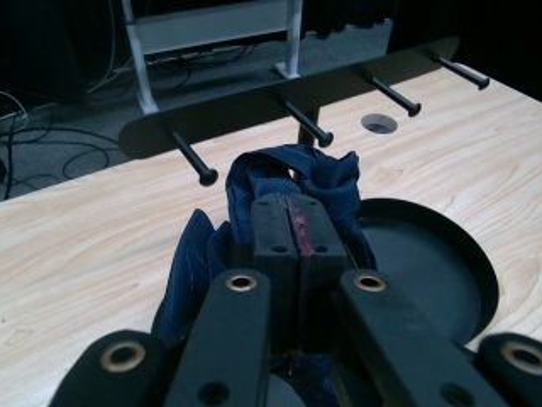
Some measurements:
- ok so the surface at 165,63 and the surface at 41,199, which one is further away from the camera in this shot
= surface at 165,63
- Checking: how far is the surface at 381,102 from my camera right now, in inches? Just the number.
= 22.0
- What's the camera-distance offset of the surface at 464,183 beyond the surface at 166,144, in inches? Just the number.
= 10.2
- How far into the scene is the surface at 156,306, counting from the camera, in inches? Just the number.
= 12.5
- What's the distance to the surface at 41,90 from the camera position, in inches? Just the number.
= 58.4
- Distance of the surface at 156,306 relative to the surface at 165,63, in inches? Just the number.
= 76.4
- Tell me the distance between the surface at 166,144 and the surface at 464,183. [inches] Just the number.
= 15.0
